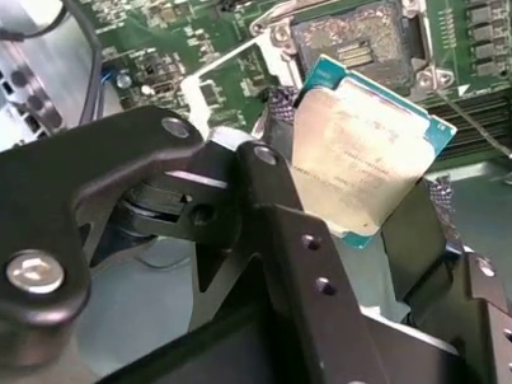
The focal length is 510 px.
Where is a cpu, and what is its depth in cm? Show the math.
Position in the image: (365, 155)
Endpoints: (294, 122), (410, 188)
Size in the image = sqrt((410 - 294)^2 + (188 - 122)^2) = 133 px
Physical size: about 4.0 cm
Distance from the camera = focal length * physical size / size in the image = 510 * 4.0 / 133 = 15.3 cm
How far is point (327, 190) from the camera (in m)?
0.153
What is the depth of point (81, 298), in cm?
6.3
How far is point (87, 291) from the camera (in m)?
0.064
